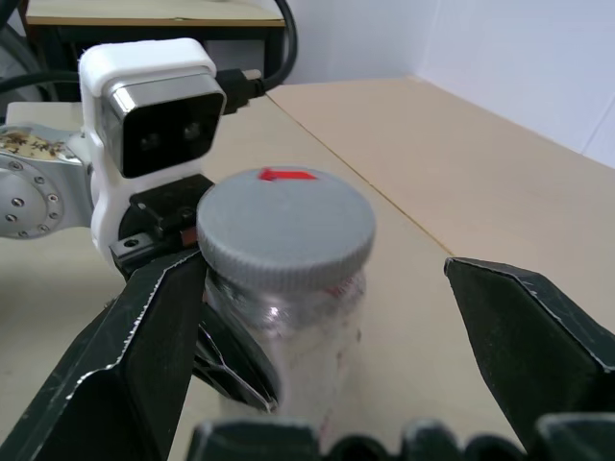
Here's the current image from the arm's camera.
From where the picture was taken, the round grey ribbed lid located at (285, 234) is about 9.5cm away.
Between the round grey ribbed lid located at (285, 234) and the point at (63, 190), the distance is 17.5cm.
Straight-line distance, the point at (254, 271) to the point at (570, 337): 6.2cm.
Taking depth into account, the point at (112, 96) and the point at (145, 344) are 9.7cm apart.
The point at (279, 326) has a depth from the camera of 10.0cm.
